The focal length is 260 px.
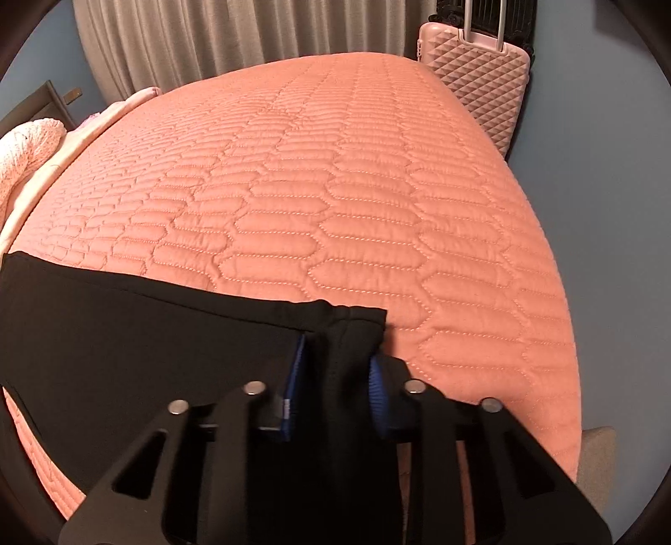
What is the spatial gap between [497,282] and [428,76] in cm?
45.6

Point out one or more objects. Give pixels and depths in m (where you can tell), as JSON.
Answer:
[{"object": "bed", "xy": [356, 188], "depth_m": 0.160}, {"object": "floor", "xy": [600, 461]}, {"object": "pink suitcase", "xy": [482, 84], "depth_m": 0.607}, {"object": "pant leg", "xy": [352, 330], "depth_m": 0.098}]

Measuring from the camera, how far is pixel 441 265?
0.406 ft

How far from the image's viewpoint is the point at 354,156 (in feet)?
0.60

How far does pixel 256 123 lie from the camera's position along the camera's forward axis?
24.3 cm

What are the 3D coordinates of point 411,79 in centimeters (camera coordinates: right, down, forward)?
(13.8, -33.9, 33.8)

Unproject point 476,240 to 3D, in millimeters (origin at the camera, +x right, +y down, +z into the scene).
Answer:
(84, -19, 132)

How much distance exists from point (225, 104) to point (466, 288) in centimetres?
41.9

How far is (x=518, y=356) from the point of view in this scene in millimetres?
93

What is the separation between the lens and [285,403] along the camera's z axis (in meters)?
0.06

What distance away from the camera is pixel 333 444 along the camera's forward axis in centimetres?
7.9

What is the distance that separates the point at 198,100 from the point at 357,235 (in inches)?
20.17

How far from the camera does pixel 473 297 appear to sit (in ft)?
0.37

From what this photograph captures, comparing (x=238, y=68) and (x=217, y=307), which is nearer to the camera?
(x=217, y=307)

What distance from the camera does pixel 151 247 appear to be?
0.15 metres

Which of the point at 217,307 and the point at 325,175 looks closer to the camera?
the point at 217,307

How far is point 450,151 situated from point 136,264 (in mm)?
262

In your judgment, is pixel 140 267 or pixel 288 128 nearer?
pixel 140 267
